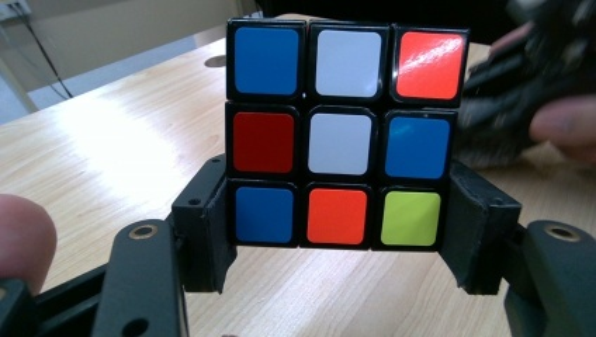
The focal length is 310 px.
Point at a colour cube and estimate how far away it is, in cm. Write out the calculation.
Position in the image: (345, 89)
Edge pixels: (340, 247), (347, 21)
Size in pixels = sqrt((347 - 340)^2 + (247 - 21)^2) = 226 px
Real size: about 6.0 cm
Depth = focal length * real size / size in pixels = 310 * 6.0 / 226 = 8.2 cm
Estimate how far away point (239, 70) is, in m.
0.079
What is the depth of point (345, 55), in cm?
7.7
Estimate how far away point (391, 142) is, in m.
0.081
